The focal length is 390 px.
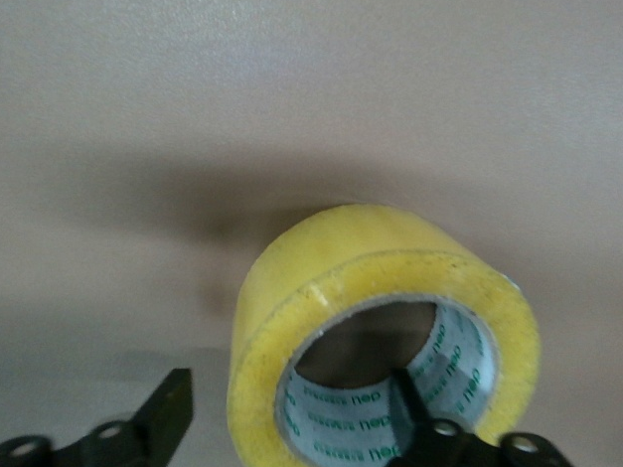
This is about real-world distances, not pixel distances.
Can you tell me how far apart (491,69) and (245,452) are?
0.163m

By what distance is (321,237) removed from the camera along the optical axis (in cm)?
13.2

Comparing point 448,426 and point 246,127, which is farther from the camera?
point 246,127

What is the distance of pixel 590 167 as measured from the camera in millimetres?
159

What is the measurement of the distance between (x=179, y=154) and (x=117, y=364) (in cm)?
9.0

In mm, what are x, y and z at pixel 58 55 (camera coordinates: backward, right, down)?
(-118, -78, -55)

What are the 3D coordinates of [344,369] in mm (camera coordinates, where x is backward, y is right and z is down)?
(-179, 15, 63)

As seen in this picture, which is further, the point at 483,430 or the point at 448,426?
the point at 483,430

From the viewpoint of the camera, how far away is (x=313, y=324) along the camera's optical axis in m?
0.115

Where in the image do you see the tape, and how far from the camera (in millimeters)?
(382, 261), 112 millimeters

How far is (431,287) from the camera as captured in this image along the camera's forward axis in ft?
0.381

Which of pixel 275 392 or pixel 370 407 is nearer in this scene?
pixel 275 392

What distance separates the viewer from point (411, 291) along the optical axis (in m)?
0.115

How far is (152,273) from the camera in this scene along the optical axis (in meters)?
0.146

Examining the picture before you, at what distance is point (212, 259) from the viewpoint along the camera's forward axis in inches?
5.81

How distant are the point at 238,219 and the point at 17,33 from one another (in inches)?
3.39

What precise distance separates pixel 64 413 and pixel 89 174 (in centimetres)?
10.4

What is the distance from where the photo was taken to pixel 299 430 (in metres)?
0.148
